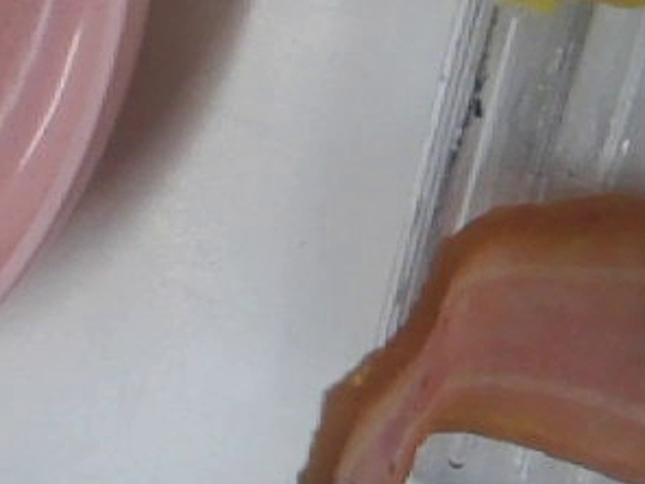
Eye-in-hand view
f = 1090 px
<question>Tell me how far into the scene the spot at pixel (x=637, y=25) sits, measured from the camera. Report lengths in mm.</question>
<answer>roughly 170 mm</answer>
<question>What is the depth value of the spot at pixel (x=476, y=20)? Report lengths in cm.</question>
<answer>roughly 17.6 cm</answer>
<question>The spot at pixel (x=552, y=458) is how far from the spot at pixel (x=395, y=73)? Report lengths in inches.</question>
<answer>roughly 2.8 in</answer>
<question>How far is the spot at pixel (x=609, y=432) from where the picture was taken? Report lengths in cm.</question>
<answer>roughly 17.7 cm</answer>
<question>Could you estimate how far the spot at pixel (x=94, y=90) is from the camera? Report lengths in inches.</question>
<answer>roughly 6.2 in</answer>
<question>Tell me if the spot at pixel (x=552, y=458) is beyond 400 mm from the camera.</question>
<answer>no</answer>
